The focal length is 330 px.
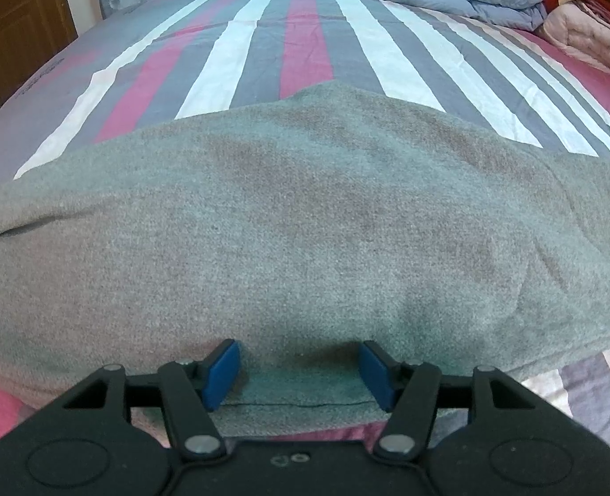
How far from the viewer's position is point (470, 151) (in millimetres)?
209

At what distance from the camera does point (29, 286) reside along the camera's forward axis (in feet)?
0.470

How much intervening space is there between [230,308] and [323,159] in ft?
0.337

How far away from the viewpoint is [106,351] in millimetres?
133

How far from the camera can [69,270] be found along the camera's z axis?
0.149m

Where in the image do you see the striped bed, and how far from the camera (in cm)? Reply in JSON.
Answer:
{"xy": [308, 37], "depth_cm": 42.6}

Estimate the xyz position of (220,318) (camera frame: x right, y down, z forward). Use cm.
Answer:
(-3.8, 3.2, 14.3)

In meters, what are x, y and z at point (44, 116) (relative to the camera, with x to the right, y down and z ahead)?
(-0.390, -0.210, 0.350)

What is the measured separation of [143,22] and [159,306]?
883 mm

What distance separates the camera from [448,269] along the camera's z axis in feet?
0.508

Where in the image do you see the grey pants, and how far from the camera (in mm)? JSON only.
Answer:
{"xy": [308, 236], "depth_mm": 163}

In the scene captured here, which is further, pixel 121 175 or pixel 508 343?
pixel 121 175

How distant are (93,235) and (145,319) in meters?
0.064

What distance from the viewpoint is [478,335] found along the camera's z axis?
0.467 ft

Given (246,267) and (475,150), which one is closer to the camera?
(246,267)

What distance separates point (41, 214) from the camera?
16.3 cm

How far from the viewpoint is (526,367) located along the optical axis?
13.4 centimetres

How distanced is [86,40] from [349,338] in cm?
103.4

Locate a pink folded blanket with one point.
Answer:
(596, 45)

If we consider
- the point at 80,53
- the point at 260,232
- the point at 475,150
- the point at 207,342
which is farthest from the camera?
the point at 80,53
